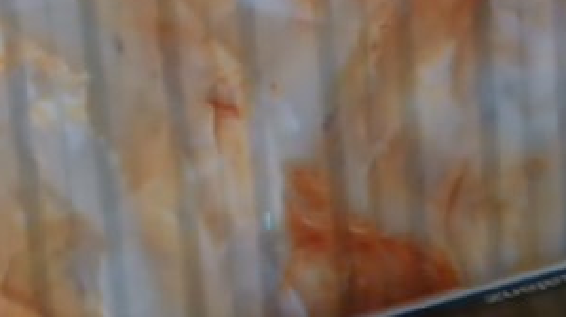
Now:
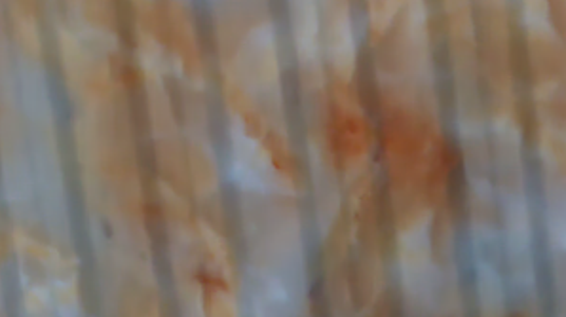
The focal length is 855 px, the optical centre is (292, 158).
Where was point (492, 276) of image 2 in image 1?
[512, 115]
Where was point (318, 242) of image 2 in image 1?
[334, 70]
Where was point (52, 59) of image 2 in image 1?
out of view
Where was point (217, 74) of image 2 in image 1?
out of view
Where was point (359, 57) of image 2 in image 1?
out of view
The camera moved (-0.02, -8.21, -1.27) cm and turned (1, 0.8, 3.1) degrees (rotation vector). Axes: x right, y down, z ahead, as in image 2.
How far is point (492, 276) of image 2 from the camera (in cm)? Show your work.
Match in image 1: (512, 115)
Lens distortion: small
Corrected for the turn = (512, 115) rotated by (-1, -0.8, -3.1) degrees = (497, 119)
Disparity in y = 119 - 276 = -157 px
Pixels from centre = 119 - 158 = -39 px
Depth = (focal length * move down - pixels from centre * move ahead) / disparity = (855 * (-8.21) - (-39) * (-1.27)) / (-157) = (-7019.55 - 49.53) / (-157) = -7069.08 / (-157) = 45.0 cm
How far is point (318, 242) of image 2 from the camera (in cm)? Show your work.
Match in image 1: (334, 70)
Lens distortion: small
Corrected for the turn = (334, 70) rotated by (-1, -0.8, -3.1) degrees = (318, 83)
Disparity in y = 83 - 242 = -159 px
Pixels from centre = 83 - 158 = -75 px
Depth = (focal length * move down - pixels from centre * move ahead) / disparity = (855 * (-8.21) - (-75) * (-1.27)) / (-159) = (-7019.55 - 95.25) / (-159) = -7114.8 / (-159) = 44.7 cm
